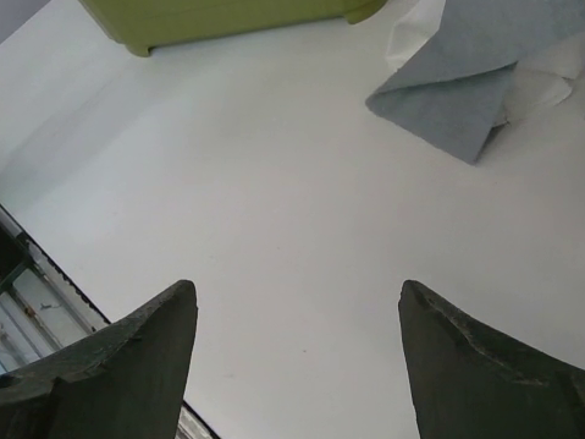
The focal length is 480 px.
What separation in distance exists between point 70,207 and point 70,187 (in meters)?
0.03

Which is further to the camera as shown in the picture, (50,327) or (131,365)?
(50,327)

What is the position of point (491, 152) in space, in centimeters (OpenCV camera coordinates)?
(16.9, -5.7, 40.1)

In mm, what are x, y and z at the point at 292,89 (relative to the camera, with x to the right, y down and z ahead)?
(0, -132, 491)

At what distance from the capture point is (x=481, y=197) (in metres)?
0.39

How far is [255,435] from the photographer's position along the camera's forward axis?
13.56 inches

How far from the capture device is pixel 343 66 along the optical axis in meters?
0.49

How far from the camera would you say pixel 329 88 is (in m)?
0.48

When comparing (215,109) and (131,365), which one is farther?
(215,109)

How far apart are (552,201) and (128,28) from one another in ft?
1.50

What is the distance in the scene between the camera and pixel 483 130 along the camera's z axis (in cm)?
40.4

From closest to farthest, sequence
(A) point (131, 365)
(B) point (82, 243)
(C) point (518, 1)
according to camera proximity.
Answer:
(A) point (131, 365)
(C) point (518, 1)
(B) point (82, 243)

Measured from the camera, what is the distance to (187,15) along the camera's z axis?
1.665ft

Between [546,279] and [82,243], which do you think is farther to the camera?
[82,243]

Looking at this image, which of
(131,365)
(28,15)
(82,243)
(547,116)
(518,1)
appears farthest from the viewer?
(28,15)

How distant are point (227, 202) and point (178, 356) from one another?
12.90 inches

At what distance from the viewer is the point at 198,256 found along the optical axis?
428 mm

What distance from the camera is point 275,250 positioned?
0.41 meters

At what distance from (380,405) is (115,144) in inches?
14.99

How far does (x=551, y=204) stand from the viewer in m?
0.37

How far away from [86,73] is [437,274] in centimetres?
48.2

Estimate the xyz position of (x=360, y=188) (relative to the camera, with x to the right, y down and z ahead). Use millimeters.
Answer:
(60, -27, 418)

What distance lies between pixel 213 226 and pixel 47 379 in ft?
1.20
